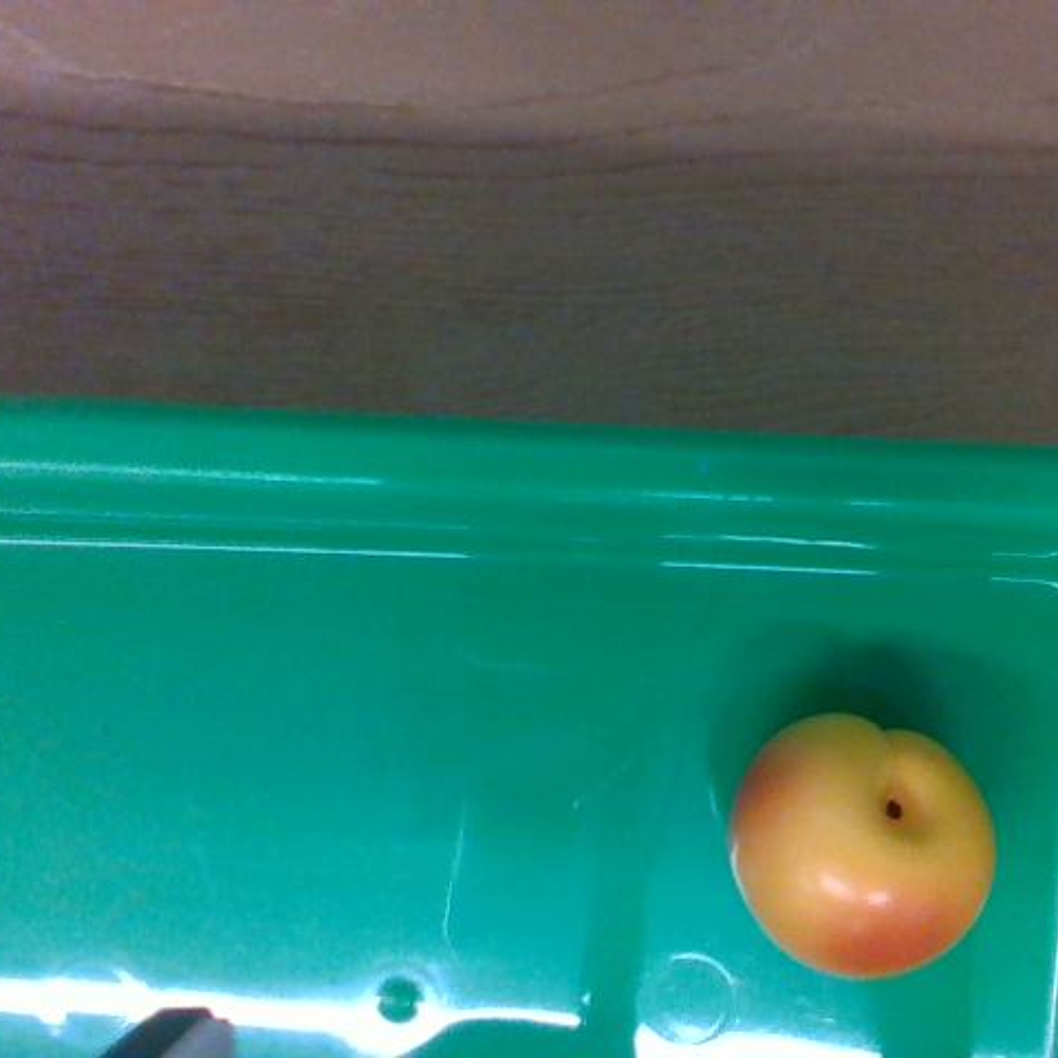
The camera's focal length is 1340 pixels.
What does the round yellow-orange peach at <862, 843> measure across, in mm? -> 61
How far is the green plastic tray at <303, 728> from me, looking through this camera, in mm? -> 337
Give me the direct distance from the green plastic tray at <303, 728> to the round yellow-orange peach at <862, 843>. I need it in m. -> 0.142
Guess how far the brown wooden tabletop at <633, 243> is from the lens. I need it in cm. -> 33.6
